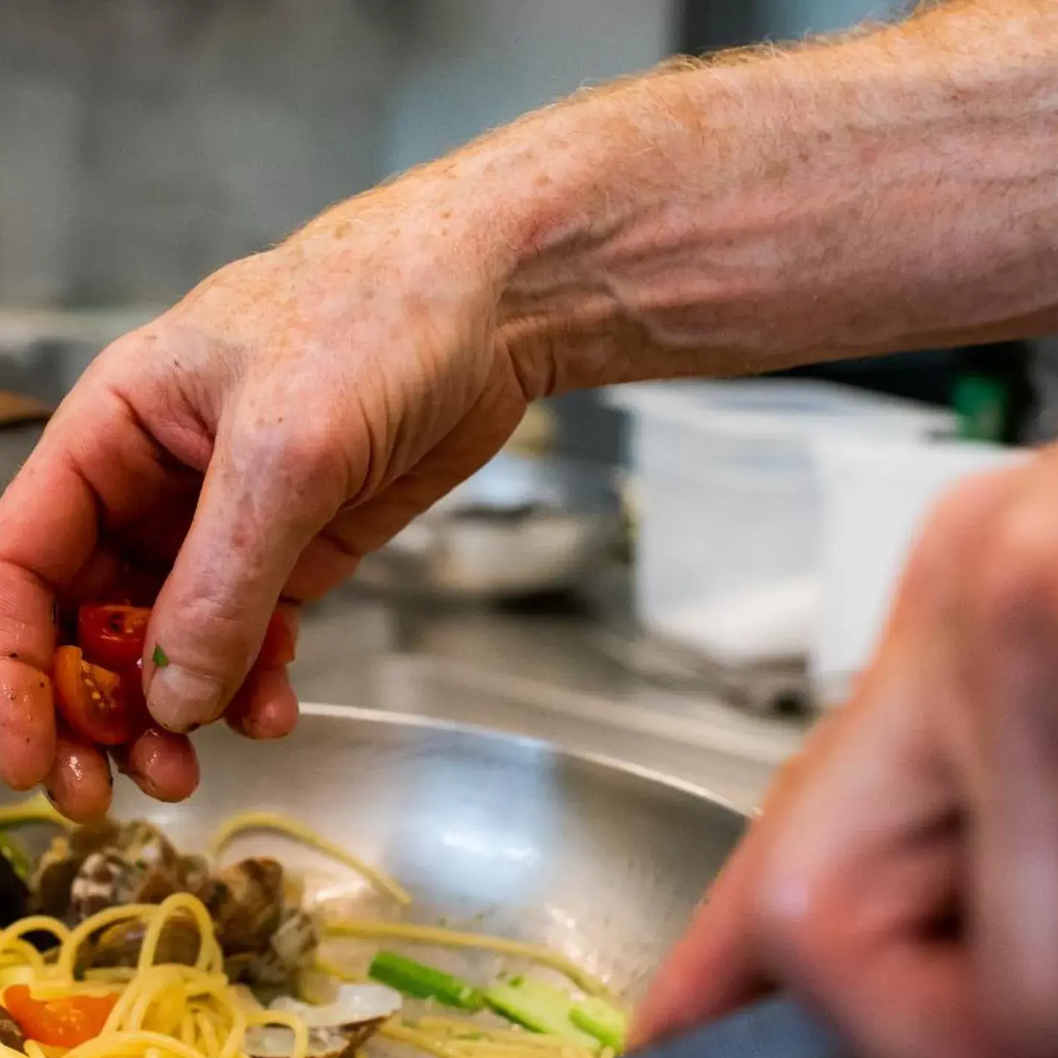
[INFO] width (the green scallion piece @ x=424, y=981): 0.8 centimetres
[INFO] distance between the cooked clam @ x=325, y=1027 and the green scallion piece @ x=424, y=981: 3.7 centimetres
